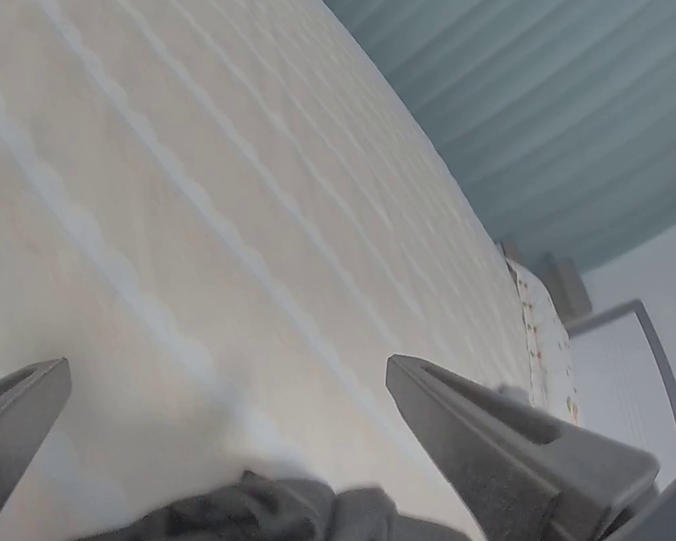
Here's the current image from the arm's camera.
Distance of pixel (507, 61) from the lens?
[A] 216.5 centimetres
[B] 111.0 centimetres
[B] 111.0 centimetres
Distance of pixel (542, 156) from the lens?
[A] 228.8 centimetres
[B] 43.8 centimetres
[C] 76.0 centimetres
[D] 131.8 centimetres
[D] 131.8 centimetres
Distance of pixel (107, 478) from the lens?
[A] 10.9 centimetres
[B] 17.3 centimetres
[A] 10.9 centimetres
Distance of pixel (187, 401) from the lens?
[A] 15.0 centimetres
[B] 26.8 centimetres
[A] 15.0 centimetres
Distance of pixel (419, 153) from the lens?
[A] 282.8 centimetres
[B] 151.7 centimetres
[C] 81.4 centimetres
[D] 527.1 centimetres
[C] 81.4 centimetres
